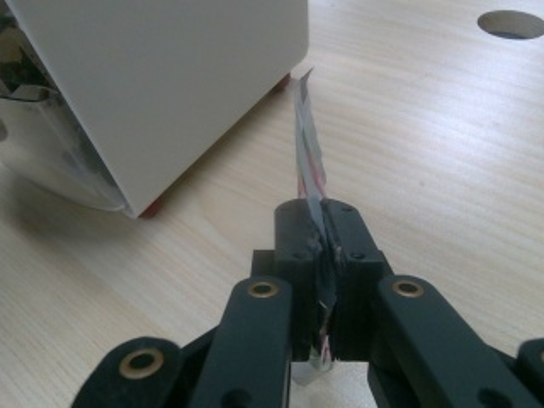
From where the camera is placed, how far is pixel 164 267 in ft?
0.555

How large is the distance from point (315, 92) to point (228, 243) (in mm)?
125

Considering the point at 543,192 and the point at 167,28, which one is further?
the point at 543,192

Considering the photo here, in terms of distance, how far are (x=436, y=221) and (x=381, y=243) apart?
2.9 centimetres

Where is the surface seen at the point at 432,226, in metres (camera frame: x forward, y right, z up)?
(0.171, 0.075, -0.011)

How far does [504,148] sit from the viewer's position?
0.198m

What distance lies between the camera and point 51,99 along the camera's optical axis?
0.117 metres

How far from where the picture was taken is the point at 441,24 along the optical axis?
0.943 feet

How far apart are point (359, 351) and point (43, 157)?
0.138 meters

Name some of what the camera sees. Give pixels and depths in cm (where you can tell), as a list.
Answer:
- table (470, 170): 19.0 cm
- thin packet (308, 141)
- white box (174, 84): 15.2 cm

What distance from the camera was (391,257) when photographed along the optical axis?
16.3 centimetres

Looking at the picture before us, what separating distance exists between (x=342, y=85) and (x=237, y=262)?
0.146 m

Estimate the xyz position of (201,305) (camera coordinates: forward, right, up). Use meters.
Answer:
(0.156, -0.030, -0.043)

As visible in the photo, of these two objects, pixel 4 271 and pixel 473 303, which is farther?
pixel 4 271

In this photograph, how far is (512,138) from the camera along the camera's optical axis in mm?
203

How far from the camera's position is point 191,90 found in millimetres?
161

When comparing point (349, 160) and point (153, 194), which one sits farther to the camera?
point (349, 160)

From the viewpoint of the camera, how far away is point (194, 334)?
14.9 centimetres
